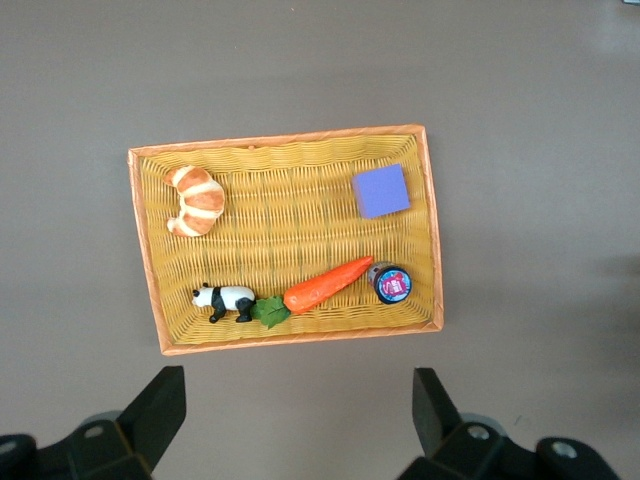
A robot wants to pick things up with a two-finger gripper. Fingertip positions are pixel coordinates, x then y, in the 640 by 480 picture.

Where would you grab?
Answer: [[349, 199], [407, 184]]

